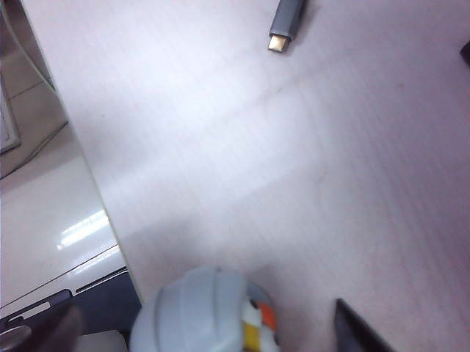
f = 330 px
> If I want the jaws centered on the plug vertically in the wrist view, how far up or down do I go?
Up by 5.8 cm.
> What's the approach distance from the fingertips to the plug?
10.9 cm.
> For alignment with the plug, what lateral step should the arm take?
Right by 2.7 cm.
